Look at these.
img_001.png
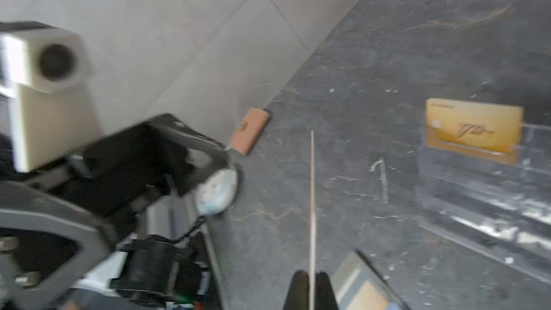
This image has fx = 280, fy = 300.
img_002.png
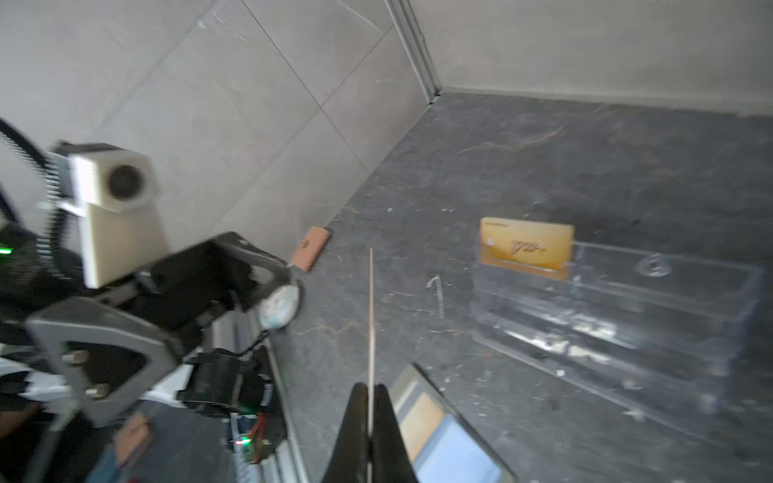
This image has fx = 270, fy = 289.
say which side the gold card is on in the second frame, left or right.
Right

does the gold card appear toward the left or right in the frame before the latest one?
Right

